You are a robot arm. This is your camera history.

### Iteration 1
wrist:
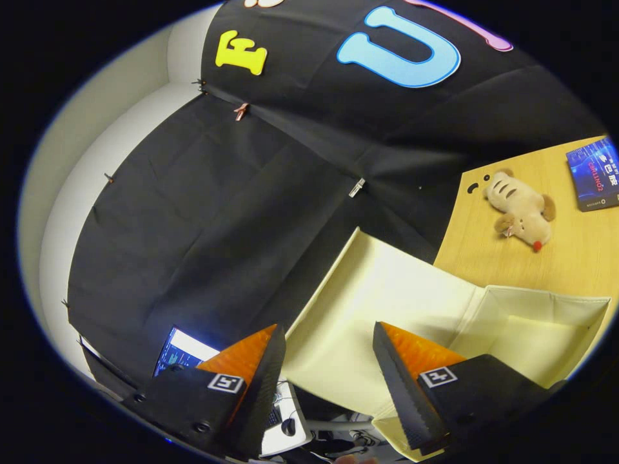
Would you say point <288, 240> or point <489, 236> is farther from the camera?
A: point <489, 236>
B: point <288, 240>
B: point <288, 240>
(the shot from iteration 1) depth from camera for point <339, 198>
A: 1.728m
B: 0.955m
B: 0.955m

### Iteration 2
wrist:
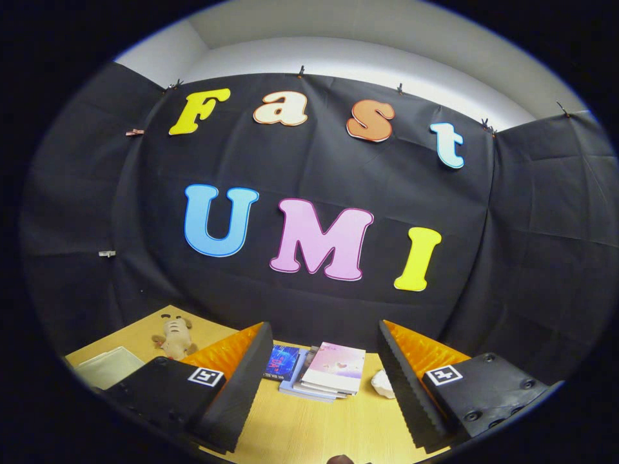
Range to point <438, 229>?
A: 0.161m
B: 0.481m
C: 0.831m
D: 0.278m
C: 0.831m
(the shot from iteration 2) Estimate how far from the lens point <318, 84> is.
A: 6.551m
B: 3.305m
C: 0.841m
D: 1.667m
C: 0.841m
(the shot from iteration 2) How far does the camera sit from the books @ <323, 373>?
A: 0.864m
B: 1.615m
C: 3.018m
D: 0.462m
D: 0.462m
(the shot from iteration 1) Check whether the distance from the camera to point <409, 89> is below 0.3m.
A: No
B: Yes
A: No
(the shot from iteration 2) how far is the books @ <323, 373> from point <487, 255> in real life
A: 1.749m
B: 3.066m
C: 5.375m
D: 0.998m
D: 0.998m
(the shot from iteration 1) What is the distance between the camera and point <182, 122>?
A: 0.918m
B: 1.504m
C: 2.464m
A: 0.918m
